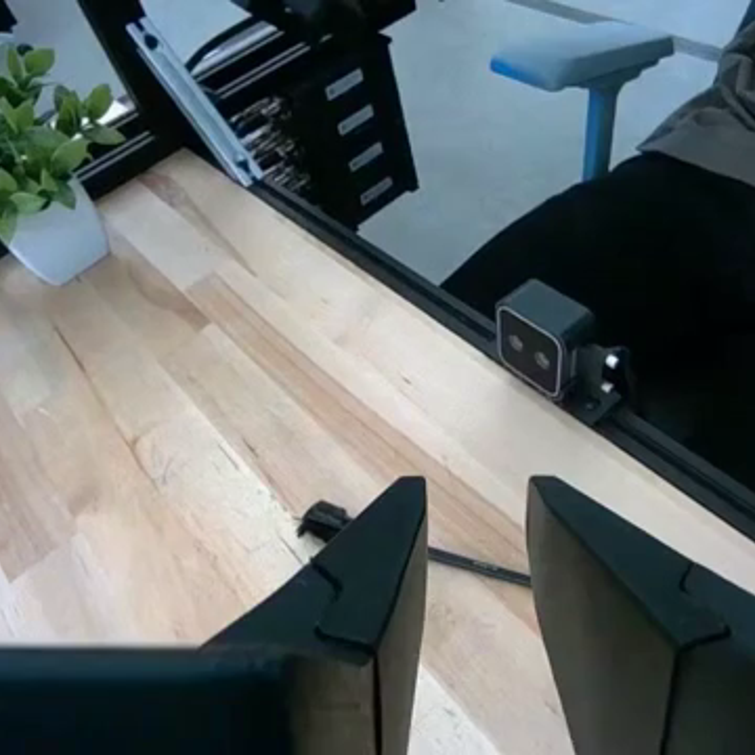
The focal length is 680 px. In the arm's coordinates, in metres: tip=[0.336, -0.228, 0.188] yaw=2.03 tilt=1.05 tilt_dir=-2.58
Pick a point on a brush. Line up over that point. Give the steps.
Brush: at (464, 563)
Spot straight below the gripper: below the image
Offset right in the image ≈ -0.025 m
Offset up in the image ≈ 0.081 m
Image right, in the arm's axes = (cos(yaw), sin(yaw)) = (cos(2.03), sin(2.03)) = (-0.443, 0.896)
Image up, in the arm's axes = (-sin(yaw), cos(yaw)) = (-0.896, -0.443)
Move = offset right × image right + offset up × image up = -0.025 × (-0.443, 0.896) + 0.081 × (-0.896, -0.443) = (-0.062, -0.058) m
New position = tip + move = (0.336, -0.228) + (-0.062, -0.058) = (0.274, -0.286) m
Length of the move = √((-0.062)² + (-0.058)²) = 0.085 m
Already lined up (within 0.02 m)? 0.085 ≥ 0.02, so no
